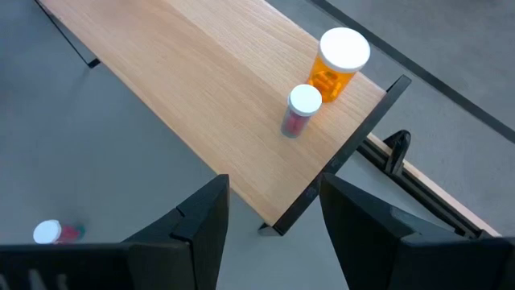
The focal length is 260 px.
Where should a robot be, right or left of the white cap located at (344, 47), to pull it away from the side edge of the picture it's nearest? left
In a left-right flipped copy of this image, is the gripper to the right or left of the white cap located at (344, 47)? right
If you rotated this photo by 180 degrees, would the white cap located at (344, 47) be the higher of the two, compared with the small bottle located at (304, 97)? no
